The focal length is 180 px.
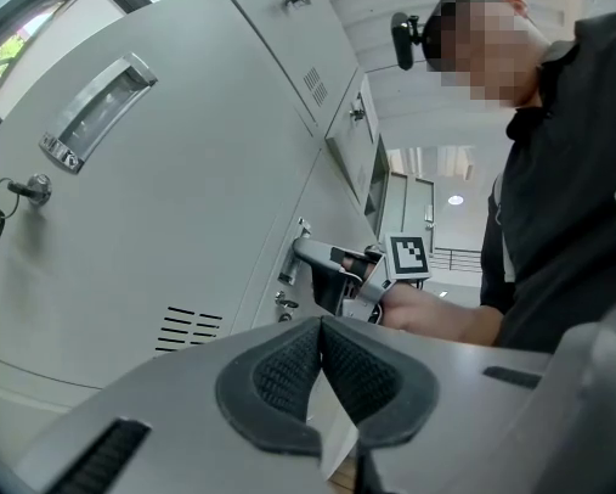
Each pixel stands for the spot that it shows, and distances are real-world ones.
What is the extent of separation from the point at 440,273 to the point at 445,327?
677.2 centimetres

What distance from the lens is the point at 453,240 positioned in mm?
5080

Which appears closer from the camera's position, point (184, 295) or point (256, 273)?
point (184, 295)

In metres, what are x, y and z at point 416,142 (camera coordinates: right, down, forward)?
(1.080, -1.038, 1.489)

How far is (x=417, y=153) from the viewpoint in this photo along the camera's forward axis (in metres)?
3.90

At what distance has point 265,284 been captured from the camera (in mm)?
265

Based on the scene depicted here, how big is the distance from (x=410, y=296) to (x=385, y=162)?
0.87 meters

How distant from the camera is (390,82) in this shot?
1.22 metres

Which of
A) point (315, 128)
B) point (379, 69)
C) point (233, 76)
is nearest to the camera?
point (233, 76)

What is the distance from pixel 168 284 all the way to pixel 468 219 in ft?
23.96

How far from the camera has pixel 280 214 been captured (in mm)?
274

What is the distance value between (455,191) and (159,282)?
6507mm

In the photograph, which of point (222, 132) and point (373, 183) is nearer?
point (222, 132)

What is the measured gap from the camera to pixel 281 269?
28.7 cm

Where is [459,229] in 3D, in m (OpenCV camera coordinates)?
(5.020, -0.512, 4.924)

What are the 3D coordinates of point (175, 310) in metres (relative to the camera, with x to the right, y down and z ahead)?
(-0.135, 0.066, 0.163)

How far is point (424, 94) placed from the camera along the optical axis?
1.18m

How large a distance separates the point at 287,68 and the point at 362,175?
38.1 centimetres

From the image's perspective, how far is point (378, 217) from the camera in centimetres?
86.9

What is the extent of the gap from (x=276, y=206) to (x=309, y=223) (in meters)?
0.09

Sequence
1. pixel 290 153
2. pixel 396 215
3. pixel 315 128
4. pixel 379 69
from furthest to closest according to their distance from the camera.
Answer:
pixel 379 69, pixel 396 215, pixel 315 128, pixel 290 153

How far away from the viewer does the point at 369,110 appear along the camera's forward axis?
53.9 centimetres

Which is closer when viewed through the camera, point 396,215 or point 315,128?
point 315,128
